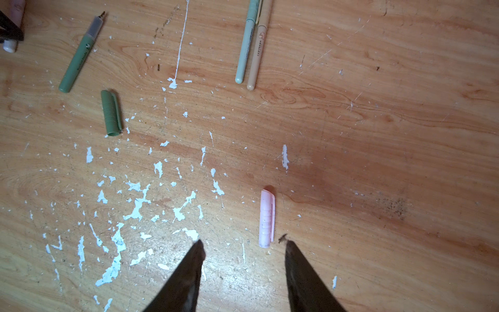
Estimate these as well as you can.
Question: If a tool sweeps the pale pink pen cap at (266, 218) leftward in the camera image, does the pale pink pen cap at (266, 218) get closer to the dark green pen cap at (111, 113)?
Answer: Yes.

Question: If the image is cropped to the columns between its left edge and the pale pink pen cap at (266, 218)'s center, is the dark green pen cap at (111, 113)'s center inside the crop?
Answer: Yes.

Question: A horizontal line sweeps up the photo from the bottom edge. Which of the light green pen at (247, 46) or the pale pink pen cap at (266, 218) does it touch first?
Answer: The pale pink pen cap.

